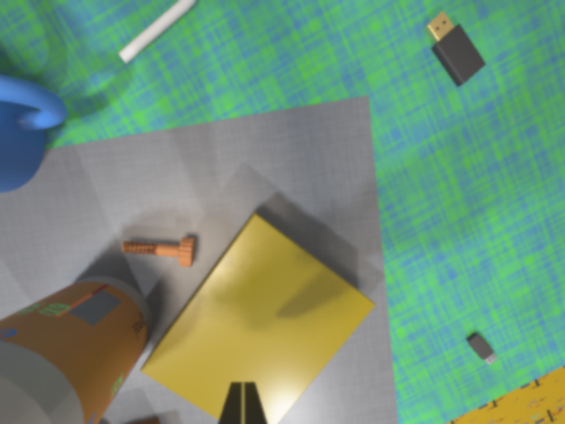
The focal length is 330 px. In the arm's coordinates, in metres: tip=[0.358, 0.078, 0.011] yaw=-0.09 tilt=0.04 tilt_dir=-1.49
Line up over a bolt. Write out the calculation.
Bolt: pixel (169, 250)
Going straight down, the gripper lands at: (242, 340)
Offset right in the image ≈ -0.048 m
Offset up in the image ≈ 0.053 m
Image right, in the arm's axes = (cos(yaw), sin(yaw)) = (cos(-0.09), sin(-0.09)) = (0.996, -0.090)
Image up, in the arm's axes = (-sin(yaw), cos(yaw)) = (0.090, 0.996)
Move = offset right × image right + offset up × image up = -0.048 × (0.996, -0.090) + 0.053 × (0.090, 0.996) = (-0.043, 0.057) m
Goal = tip + move = (0.358, 0.078) + (-0.043, 0.057) = (0.315, 0.135) m
Length of the move = √((-0.043)² + 0.057²) = 0.071 m
Lined up already (within 0.02 m)? 0.071 ≥ 0.02, so no
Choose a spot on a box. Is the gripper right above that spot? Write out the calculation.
Box: pixel (257, 324)
Going straight down, the gripper lands at: (242, 340)
Offset right in the image ≈ 0.009 m
Offset up in the image ≈ 0.011 m
Image right, in the arm's axes = (cos(yaw), sin(yaw)) = (cos(-0.09), sin(-0.09)) = (0.996, -0.090)
Image up, in the arm's axes = (-sin(yaw), cos(yaw)) = (0.090, 0.996)
Move = offset right × image right + offset up × image up = 0.009 × (0.996, -0.090) + 0.011 × (0.090, 0.996) = (0.010, 0.010) m
Goal = tip + move = (0.358, 0.078) + (0.010, 0.010) = (0.368, 0.088) m
Length of the move = √(0.010² + 0.010²) = 0.014 m
Lined up (within 0.02 m)? 0.014 < 0.02, so yes
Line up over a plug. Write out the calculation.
Plug: pixel (481, 348)
Going straight down, the gripper lands at: (242, 340)
Offset right in the image ≈ 0.177 m
Offset up in the image ≈ -0.019 m
Image right, in the arm's axes = (cos(yaw), sin(yaw)) = (cos(-0.09), sin(-0.09)) = (0.996, -0.090)
Image up, in the arm's axes = (-sin(yaw), cos(yaw)) = (0.090, 0.996)
Move = offset right × image right + offset up × image up = 0.177 × (0.996, -0.090) + (-0.019) × (0.090, 0.996) = (0.175, -0.035) m
Goal = tip + move = (0.358, 0.078) + (0.175, -0.035) = (0.533, 0.043) m
Length of the move = √(0.175² + (-0.035)²) = 0.178 m
Lined up already (within 0.02 m)? 0.178 ≥ 0.02, so no
